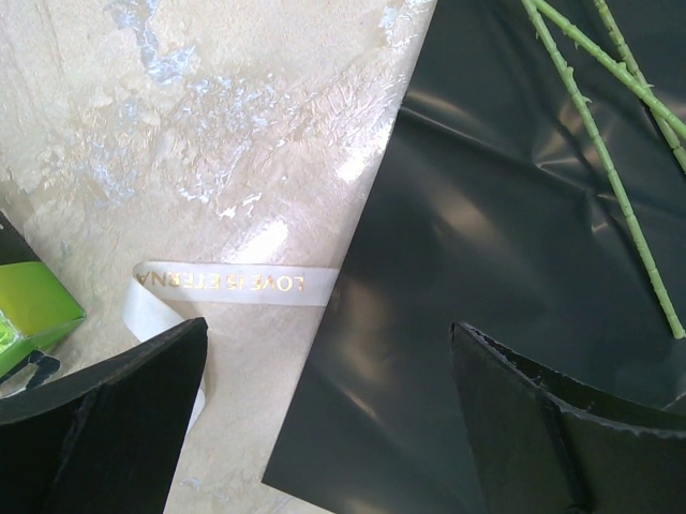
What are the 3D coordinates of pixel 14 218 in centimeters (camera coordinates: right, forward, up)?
(-21.4, 26.3, 2.6)

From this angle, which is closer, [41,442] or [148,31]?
[41,442]

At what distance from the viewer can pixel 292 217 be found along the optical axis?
0.859ft

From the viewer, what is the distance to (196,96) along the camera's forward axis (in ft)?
0.835

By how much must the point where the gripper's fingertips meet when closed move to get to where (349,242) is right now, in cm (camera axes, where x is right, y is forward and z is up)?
(0.8, 11.5, 3.6)

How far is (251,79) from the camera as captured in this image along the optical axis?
0.253 m

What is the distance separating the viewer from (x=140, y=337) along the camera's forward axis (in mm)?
241

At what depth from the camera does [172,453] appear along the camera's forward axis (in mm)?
118

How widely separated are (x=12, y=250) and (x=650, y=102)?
38.0 cm

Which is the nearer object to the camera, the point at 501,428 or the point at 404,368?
the point at 501,428

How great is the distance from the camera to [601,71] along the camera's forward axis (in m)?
0.245

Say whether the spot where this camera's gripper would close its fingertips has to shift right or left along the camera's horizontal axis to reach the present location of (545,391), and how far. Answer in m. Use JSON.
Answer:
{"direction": "right", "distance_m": 0.048}

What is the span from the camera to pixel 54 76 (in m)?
0.254

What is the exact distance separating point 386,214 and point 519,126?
0.314 feet

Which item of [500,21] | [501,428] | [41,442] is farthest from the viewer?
[500,21]

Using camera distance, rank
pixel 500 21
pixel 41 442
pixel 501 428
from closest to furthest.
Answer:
pixel 41 442 → pixel 501 428 → pixel 500 21

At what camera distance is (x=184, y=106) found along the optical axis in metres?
0.255

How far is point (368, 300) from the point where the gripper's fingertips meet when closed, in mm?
118

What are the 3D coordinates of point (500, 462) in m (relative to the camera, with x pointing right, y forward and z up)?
(0.037, 0.101, -0.049)

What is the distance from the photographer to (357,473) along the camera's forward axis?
0.277 metres

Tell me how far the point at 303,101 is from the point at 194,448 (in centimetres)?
23.7

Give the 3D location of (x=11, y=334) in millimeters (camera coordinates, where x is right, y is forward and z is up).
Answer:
(-177, 216, -39)

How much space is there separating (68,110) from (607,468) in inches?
12.36

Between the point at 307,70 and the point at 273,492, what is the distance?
10.85 inches

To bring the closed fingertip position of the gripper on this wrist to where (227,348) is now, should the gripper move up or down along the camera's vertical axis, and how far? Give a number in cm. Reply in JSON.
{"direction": "down", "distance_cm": 3.3}

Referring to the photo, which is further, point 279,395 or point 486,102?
point 279,395

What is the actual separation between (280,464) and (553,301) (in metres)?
0.208
